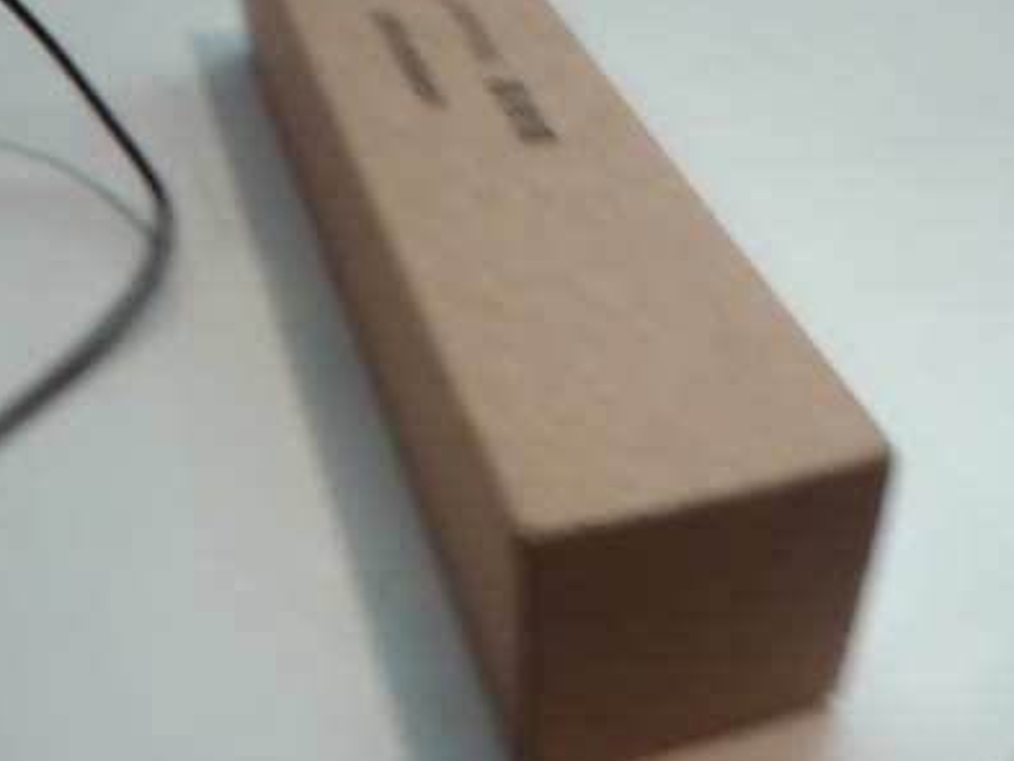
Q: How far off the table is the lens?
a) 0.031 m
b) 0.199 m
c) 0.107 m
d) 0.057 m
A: b
